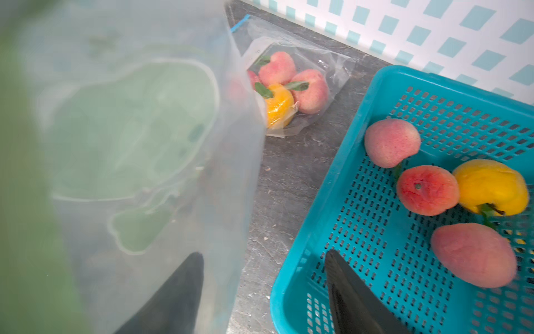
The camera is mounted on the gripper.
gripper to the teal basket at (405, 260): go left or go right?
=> Right
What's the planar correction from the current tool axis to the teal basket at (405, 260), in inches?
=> Right by 8.2in / down by 6.2in
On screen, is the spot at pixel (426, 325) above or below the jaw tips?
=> Below
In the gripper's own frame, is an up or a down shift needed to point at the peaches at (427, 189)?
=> Down
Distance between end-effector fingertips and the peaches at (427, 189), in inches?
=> 10.7in
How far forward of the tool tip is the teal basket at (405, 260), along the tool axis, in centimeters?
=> 12.5cm
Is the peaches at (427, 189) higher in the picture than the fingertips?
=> Yes
